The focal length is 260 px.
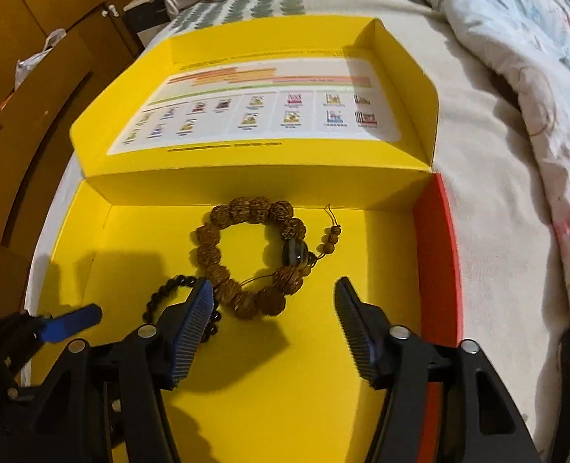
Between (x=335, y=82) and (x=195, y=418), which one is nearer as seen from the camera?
(x=195, y=418)

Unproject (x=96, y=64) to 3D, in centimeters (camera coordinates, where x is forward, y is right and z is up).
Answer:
(70.7, -80.9, 71.3)

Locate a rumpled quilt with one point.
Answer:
[526, 76]

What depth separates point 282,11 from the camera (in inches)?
14.35

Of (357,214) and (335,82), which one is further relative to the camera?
(335,82)

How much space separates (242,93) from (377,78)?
0.146 metres

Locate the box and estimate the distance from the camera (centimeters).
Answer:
(318, 325), 17.1 centimeters

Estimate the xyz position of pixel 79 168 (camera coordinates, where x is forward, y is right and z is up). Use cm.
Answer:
(28.3, -30.3, 8.9)

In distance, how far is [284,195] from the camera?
201 millimetres

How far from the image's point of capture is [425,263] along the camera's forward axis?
0.546 feet

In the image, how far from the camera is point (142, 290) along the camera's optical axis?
0.659ft

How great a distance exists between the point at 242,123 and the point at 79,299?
0.246m

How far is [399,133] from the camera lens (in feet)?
0.579

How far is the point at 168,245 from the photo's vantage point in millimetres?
217

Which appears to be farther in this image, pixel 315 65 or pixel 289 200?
pixel 315 65

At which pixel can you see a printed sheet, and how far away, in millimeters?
(260, 113), 207 millimeters

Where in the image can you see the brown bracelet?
(210, 258)

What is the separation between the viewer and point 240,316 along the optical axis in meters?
0.165

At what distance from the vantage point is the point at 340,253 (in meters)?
0.192

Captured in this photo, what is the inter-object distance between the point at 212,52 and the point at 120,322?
14.85 inches

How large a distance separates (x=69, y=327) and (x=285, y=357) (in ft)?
0.511

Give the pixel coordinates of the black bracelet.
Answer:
(166, 291)
